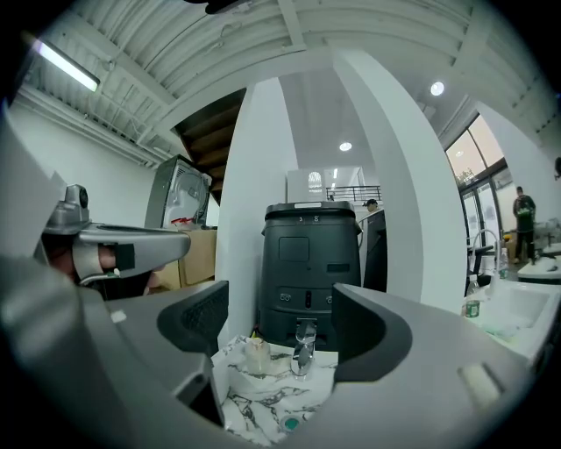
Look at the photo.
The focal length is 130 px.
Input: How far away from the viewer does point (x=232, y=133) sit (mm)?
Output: ~1562 mm
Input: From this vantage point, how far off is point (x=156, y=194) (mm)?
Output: ~1150 mm
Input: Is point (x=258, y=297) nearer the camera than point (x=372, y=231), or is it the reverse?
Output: point (x=372, y=231)
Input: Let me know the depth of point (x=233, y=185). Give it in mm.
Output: ~758 mm
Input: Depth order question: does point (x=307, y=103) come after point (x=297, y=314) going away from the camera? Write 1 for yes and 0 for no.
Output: 1
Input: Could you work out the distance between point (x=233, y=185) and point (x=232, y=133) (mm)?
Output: ~1309 mm
